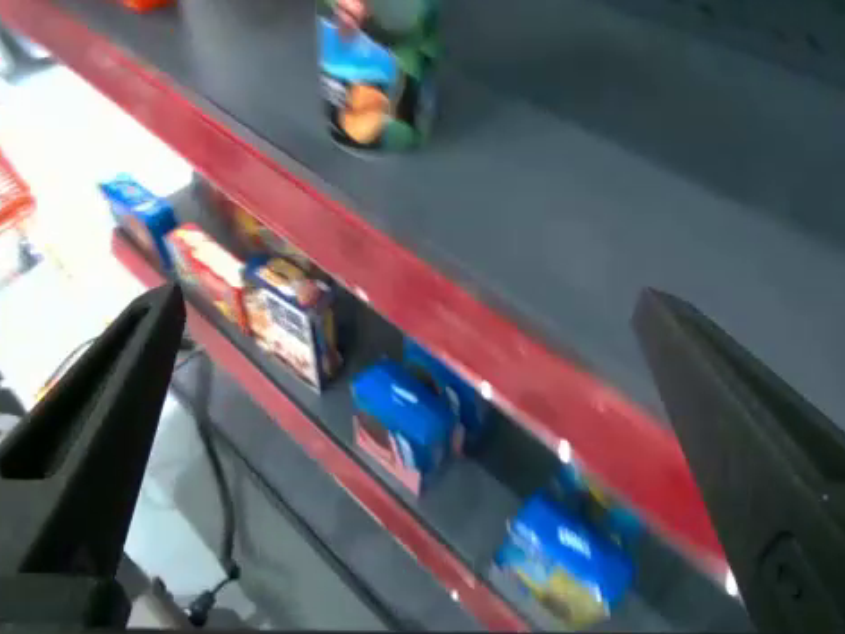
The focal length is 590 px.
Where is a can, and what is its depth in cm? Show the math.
Pixel: (376, 33)
Edges: (321, 75), (434, 75)
Size in pixels = 434 - 321 = 113 px
Physical size ~ 6.0 cm
Distance from the camera = focal length * physical size / size in pixels = 590 * 6.0 / 113 = 31.3 cm
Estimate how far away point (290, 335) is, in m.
0.63
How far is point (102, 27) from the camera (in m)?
0.44
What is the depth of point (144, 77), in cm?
40.5
